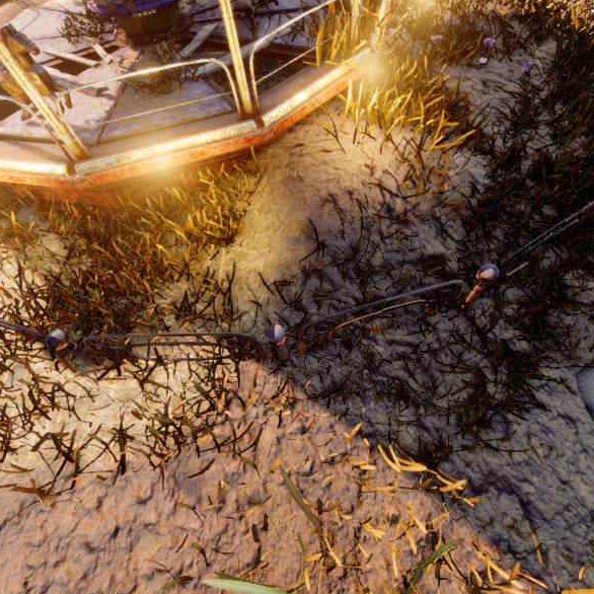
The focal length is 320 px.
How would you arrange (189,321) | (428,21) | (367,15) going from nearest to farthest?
(189,321) → (367,15) → (428,21)

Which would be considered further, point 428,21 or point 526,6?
point 428,21

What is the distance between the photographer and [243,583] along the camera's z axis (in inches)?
69.3

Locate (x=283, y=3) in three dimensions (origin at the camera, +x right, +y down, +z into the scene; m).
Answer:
(-0.24, -5.18, 5.66)

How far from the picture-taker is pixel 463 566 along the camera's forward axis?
2.53 m

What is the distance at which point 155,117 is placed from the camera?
13.3 ft

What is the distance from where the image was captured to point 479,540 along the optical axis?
2.61 meters

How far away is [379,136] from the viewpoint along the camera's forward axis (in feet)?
13.3

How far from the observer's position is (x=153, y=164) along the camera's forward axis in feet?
11.6

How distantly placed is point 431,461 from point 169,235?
13.1 ft

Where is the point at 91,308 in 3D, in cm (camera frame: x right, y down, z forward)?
(-231, 13, 371)

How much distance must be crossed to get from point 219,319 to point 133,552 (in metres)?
2.08

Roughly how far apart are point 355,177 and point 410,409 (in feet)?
8.46

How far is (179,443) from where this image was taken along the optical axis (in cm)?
279

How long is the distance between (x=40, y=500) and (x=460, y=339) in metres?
3.93

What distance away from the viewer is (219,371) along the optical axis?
3347mm

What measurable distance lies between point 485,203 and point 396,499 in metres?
3.25

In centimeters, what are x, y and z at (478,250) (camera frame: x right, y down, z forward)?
(206, -53, 363)

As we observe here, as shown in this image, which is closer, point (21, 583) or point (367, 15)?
point (21, 583)

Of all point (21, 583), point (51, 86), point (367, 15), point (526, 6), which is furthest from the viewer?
point (526, 6)

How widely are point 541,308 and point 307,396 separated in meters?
2.66

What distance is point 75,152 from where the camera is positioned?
3.51 m
